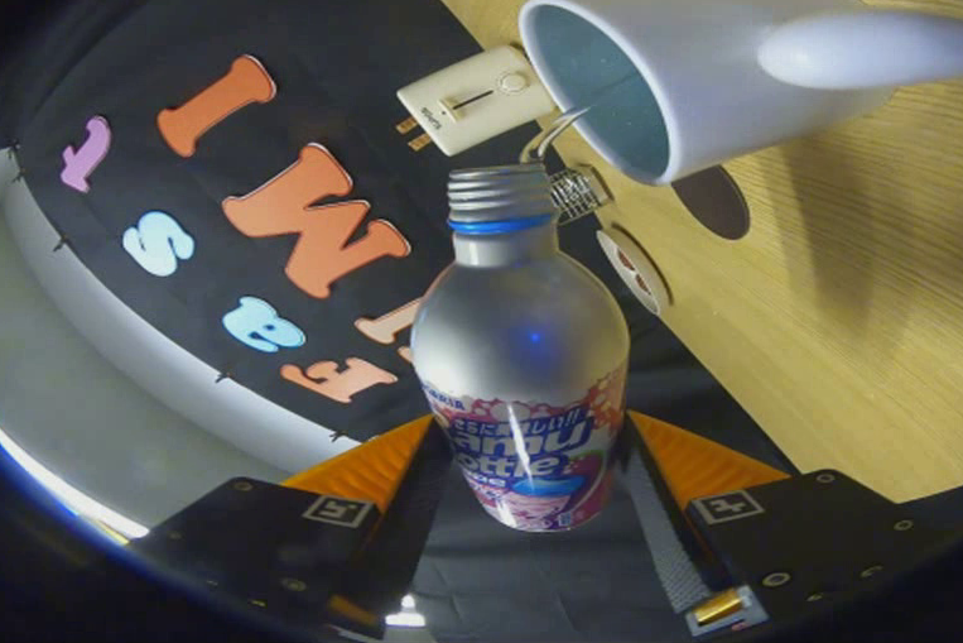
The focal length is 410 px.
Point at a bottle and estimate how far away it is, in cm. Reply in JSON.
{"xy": [518, 335], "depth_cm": 10.4}
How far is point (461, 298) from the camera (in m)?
0.110
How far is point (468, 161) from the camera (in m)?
0.828
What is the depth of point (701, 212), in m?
0.324
